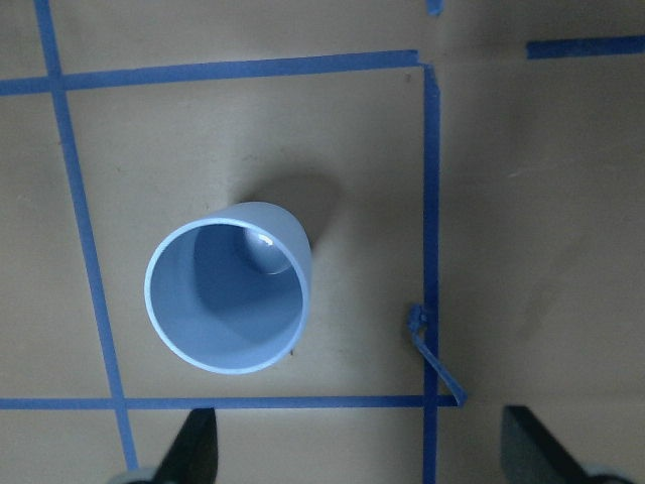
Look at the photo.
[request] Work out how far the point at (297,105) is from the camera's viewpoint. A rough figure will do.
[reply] 12 inches
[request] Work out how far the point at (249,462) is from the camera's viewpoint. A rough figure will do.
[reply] 15 inches
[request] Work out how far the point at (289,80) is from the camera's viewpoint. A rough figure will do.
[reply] 11 inches
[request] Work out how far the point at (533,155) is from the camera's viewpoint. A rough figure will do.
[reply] 11 inches
